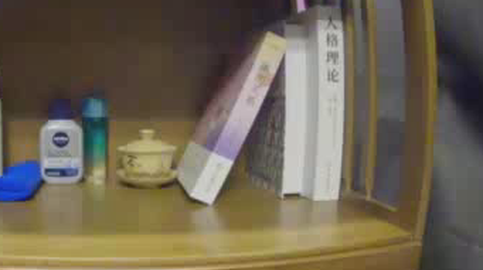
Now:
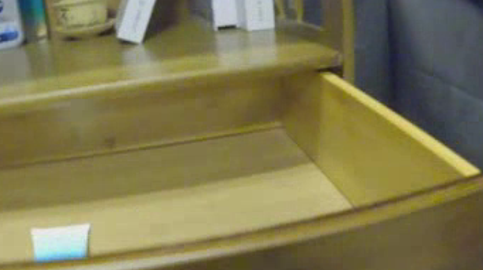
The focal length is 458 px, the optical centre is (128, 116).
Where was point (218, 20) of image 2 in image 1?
[285, 187]
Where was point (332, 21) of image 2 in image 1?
[405, 203]
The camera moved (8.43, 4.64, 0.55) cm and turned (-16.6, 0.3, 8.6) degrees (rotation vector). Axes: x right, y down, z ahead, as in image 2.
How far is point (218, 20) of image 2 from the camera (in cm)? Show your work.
Match in image 1: (285, 187)
Lens distortion: too large to triangulate
Depth by eye: about 54.7 cm
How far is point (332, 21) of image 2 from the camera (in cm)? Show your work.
Match in image 1: (405, 203)
Lens distortion: too large to triangulate
Depth by eye: about 38.1 cm
